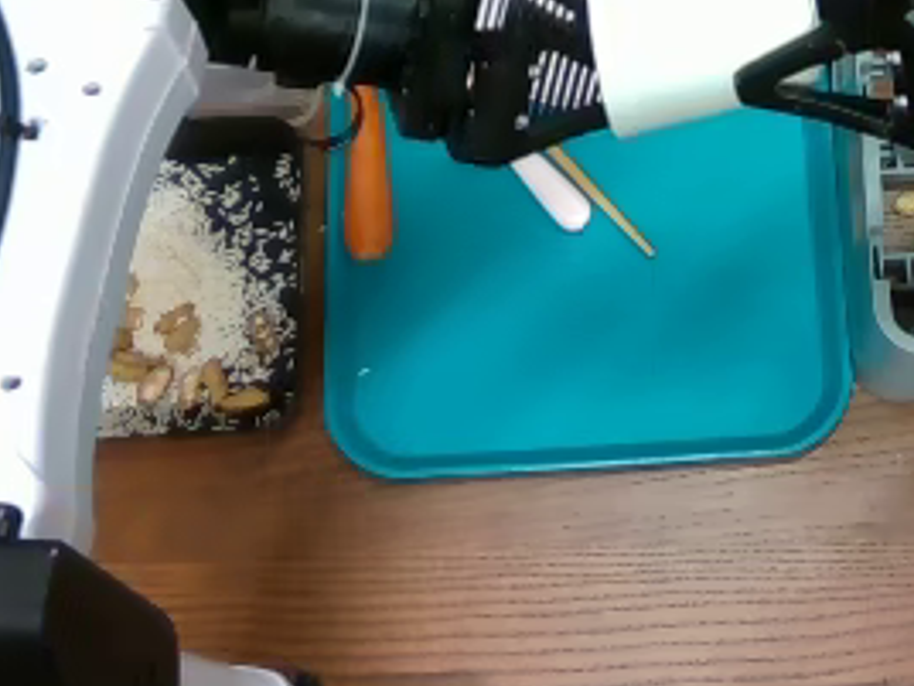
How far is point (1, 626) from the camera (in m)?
0.390
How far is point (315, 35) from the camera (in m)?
0.594
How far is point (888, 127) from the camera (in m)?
0.592
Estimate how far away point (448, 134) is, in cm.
60.7
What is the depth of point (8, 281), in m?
0.436
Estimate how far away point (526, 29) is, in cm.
57.9
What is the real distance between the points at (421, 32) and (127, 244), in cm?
14.5
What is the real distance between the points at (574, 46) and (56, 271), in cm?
21.8
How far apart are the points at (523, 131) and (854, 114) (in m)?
0.127
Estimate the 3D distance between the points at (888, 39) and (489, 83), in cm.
14.8
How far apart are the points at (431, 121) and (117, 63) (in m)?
0.146
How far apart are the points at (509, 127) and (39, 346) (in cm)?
20.8
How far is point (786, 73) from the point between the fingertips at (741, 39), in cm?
3.9
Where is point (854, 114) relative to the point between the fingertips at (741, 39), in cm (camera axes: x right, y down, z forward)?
4.2, 3.0, -2.6
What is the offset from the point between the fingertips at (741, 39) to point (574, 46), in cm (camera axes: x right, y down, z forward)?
-6.5, 0.4, -2.2
